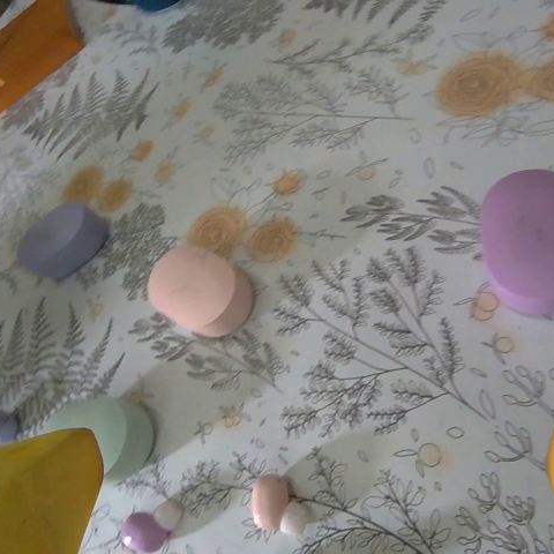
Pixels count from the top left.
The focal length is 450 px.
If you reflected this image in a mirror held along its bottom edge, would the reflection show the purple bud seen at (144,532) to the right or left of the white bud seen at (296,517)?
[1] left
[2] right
1
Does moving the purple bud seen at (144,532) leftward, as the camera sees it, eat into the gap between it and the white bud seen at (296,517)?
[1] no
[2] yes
1
